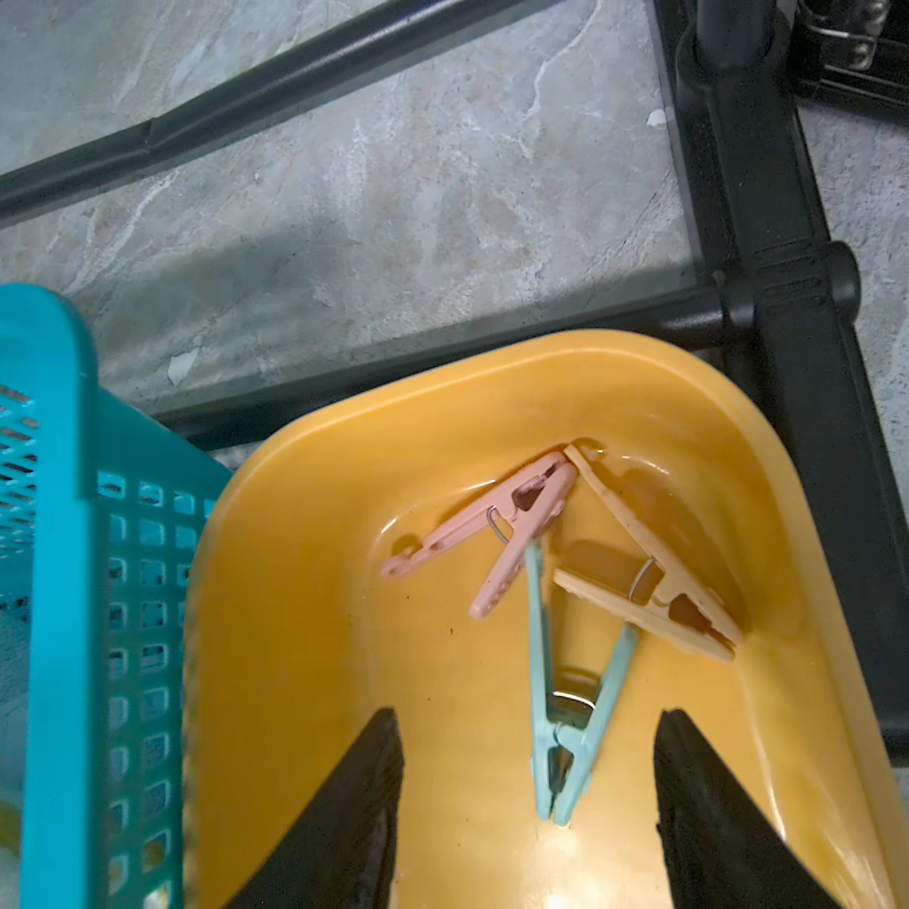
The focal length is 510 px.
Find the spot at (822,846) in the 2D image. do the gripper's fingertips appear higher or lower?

Higher.

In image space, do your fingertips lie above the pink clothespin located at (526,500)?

No.

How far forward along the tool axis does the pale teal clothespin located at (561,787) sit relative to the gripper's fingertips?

4.2cm.

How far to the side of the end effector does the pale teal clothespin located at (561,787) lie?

Right 1.2cm.

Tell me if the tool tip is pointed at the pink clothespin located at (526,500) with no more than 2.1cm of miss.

Yes.

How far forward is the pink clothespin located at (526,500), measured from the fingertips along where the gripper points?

9.5cm.

